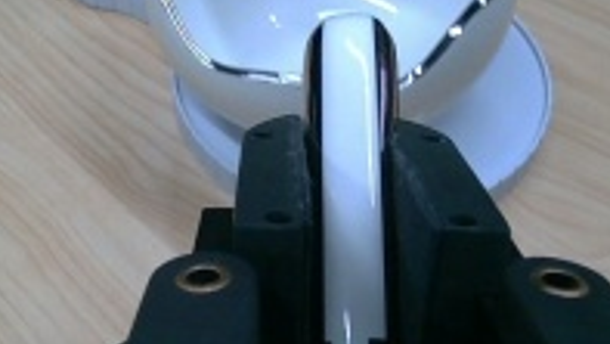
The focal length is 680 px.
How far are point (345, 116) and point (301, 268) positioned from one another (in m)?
0.03

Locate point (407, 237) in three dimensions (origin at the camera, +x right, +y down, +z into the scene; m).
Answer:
(0.013, 0.008, 0.087)

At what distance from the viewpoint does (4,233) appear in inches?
10.07

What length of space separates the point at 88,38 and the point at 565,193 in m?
0.23

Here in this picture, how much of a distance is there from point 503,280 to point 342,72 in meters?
0.05

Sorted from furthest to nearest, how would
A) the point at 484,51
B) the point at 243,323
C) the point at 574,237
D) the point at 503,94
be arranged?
1. the point at 503,94
2. the point at 574,237
3. the point at 484,51
4. the point at 243,323

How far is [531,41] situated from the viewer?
0.31 m

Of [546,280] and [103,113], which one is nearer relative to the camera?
[546,280]

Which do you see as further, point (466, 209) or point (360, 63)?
point (360, 63)

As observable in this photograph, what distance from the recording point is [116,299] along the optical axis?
0.24 meters

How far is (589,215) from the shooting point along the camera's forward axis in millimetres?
273

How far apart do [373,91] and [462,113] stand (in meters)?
0.19

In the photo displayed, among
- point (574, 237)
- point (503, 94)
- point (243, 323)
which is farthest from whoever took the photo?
point (503, 94)

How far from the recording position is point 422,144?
9.8 centimetres

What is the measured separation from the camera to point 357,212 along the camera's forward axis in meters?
0.10

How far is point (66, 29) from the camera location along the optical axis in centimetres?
32.9

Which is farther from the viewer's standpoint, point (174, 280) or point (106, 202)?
point (106, 202)

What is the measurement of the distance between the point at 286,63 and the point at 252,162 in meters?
0.17

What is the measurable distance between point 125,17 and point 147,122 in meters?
0.07

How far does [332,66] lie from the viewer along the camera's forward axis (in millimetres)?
110

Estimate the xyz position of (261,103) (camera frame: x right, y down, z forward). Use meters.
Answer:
(-0.014, -0.023, 0.223)

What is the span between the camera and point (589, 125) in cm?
30.3

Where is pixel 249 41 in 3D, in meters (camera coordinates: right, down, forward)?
(-0.022, -0.051, 0.260)
